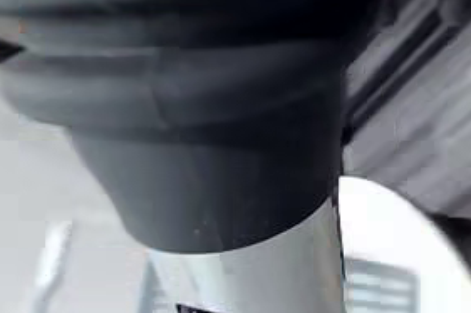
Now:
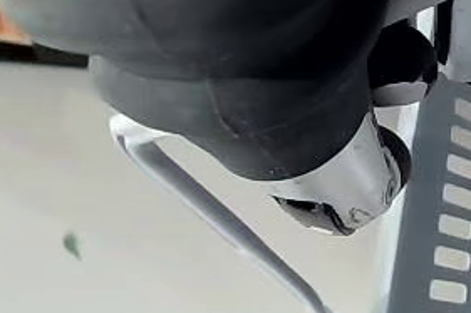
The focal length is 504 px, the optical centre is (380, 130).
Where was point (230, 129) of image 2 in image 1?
on the gripper
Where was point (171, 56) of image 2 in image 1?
on the gripper
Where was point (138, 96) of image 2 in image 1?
on the gripper
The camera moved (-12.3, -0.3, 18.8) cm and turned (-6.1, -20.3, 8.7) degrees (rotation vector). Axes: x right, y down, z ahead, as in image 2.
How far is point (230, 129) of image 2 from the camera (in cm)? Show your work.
Same point in image 1: it moves with the camera, so can't triangulate
Depth ≈ 7.5 cm
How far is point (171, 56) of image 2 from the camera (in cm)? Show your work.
Same point in image 1: it moves with the camera, so can't triangulate
Depth ≈ 6.1 cm
